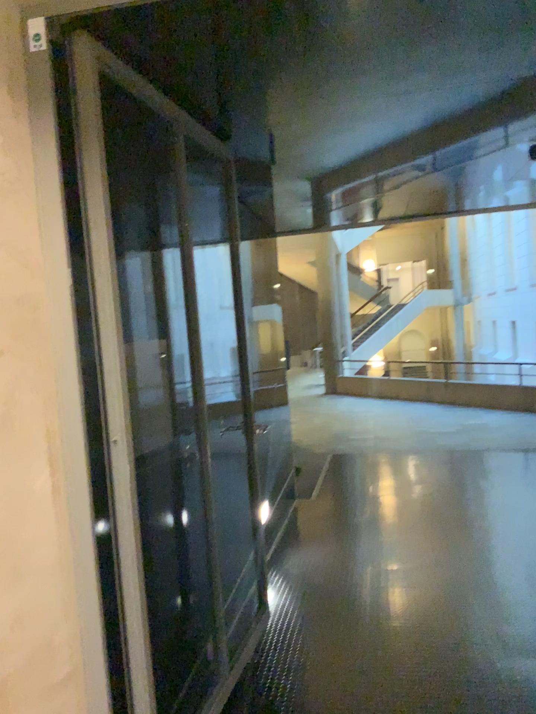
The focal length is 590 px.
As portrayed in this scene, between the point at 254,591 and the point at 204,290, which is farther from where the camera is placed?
the point at 254,591

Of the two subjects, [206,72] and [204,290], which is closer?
[206,72]

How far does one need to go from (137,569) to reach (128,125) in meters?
1.55

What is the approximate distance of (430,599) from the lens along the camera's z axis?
336cm

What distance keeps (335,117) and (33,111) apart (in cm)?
144

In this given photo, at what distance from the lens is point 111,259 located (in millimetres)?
1837

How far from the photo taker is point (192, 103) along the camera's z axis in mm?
2410

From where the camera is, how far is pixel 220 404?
10.3 ft

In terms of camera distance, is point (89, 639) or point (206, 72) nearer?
point (89, 639)

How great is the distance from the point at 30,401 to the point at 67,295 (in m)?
0.32

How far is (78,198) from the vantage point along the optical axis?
1.77 m

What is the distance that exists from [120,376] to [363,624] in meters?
2.21

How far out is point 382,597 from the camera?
3508 millimetres

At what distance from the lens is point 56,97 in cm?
172

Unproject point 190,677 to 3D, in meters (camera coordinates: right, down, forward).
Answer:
(-0.33, 1.42, 2.55)

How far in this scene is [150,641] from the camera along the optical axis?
2492mm

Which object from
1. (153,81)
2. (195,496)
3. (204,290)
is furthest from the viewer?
(204,290)

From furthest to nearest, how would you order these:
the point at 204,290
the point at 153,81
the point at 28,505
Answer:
the point at 204,290 > the point at 153,81 > the point at 28,505

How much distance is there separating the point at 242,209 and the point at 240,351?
753mm

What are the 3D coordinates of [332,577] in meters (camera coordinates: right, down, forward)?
(0.43, 1.49, 3.87)

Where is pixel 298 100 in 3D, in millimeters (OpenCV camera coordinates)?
(138, -1076, 2562)

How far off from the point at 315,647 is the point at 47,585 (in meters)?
1.78

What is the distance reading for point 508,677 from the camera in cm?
259
